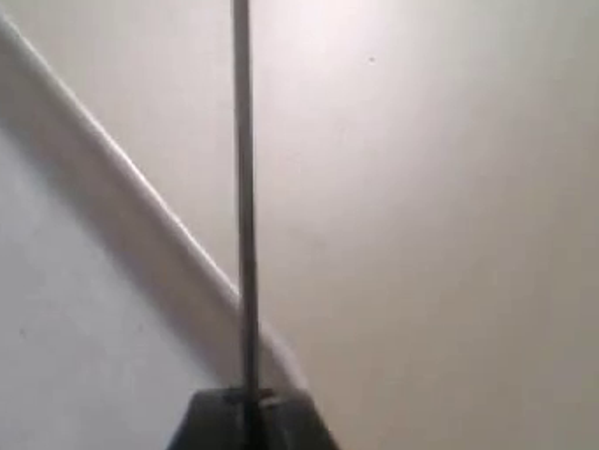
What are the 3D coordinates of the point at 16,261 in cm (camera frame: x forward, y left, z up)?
(20.4, 6.8, -0.9)

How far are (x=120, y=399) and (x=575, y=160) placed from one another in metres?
0.30

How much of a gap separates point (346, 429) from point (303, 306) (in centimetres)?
3.9

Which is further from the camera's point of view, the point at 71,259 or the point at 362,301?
the point at 362,301

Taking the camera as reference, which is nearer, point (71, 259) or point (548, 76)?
point (71, 259)

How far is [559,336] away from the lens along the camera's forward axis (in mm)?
371

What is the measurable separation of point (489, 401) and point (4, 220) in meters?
0.19

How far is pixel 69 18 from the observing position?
0.798 feet

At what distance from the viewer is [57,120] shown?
223 millimetres

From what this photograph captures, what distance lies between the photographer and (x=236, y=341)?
24.2cm

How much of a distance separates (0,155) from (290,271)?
0.324 feet

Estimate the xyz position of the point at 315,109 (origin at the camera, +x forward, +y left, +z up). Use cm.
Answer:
(30.8, -0.6, 4.1)

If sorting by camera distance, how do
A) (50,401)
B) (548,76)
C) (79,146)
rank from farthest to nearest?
(548,76) → (79,146) → (50,401)

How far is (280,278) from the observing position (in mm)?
267

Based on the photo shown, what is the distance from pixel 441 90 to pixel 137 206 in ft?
0.60

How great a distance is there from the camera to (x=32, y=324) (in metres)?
0.20

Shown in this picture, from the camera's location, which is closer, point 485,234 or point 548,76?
point 485,234

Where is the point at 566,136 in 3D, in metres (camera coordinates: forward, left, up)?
(0.442, -0.132, 0.044)

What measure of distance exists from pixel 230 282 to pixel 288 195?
0.04 meters

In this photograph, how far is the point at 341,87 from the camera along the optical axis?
0.32 metres

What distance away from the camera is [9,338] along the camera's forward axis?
19.6 centimetres

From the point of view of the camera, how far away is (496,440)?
316 millimetres

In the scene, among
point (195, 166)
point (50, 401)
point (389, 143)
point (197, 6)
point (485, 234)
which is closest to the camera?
point (50, 401)
